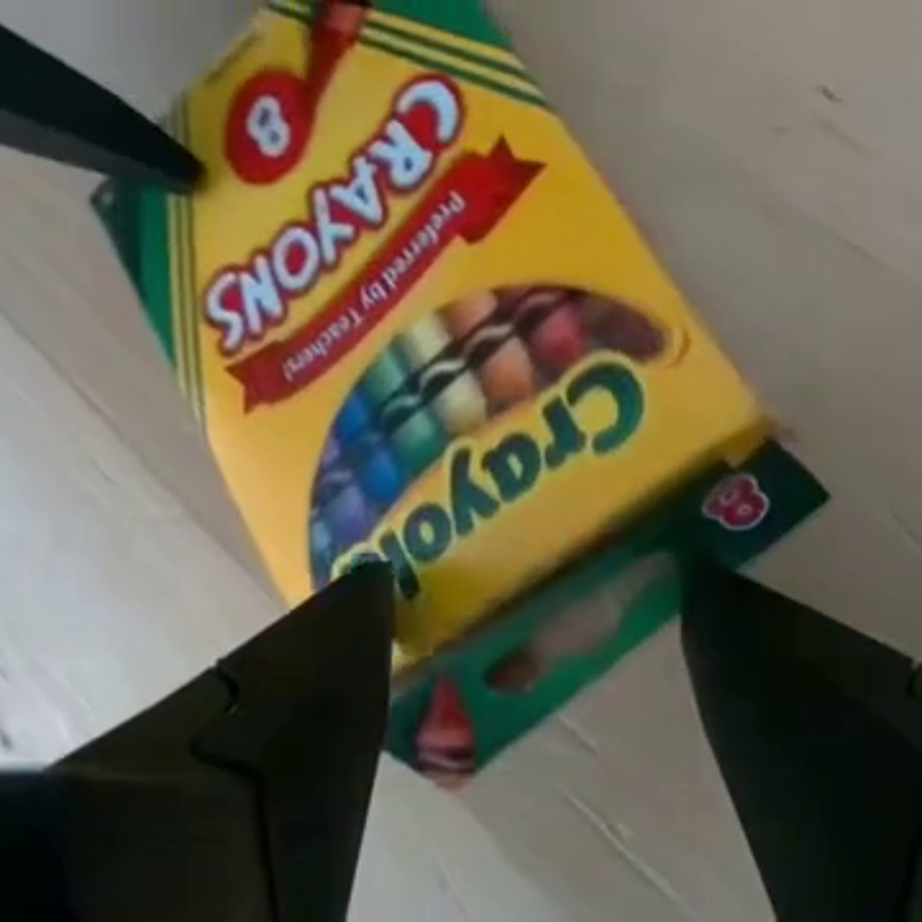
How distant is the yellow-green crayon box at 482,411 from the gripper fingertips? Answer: 2.6 centimeters.
